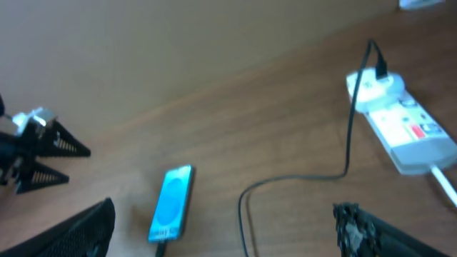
measured fingertip distance to the phone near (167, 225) - 0.342 meters.
